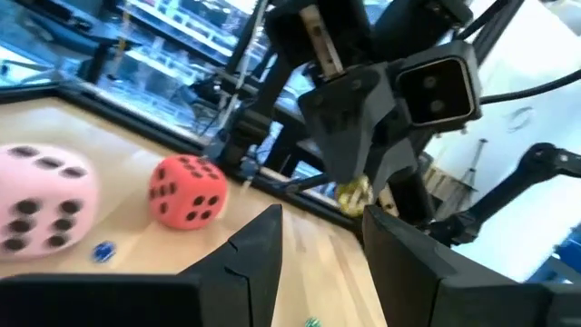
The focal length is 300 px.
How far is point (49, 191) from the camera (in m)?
0.245
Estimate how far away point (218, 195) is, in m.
0.405
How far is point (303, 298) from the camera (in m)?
0.412
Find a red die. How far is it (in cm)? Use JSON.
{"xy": [188, 183], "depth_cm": 36.9}
